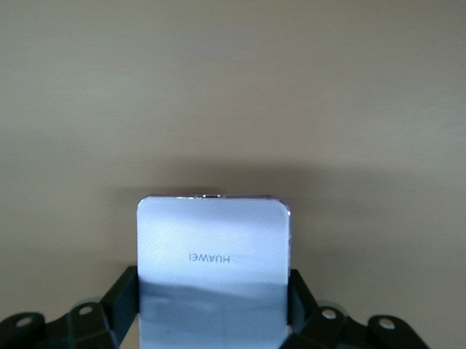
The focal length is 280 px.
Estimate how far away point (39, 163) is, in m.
0.17
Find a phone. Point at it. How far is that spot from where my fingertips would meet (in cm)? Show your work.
Where the fingertips would meet: pixel (216, 278), depth ≈ 16.4 cm
Phone: pixel (214, 251), depth ≈ 13.3 cm
Forward = object depth − fingertip depth = 13.3 − 16.4 = -3.1 cm
Right of the fingertips ≈ 0.1 cm
Down from the fingertips ≈ -2.4 cm
Straight-line distance = √(forward² + right² + down²) = √((-3.1)² + 0.1² + (-2.4)²) = 3.9 cm
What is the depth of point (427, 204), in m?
0.19
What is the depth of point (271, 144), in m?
0.18
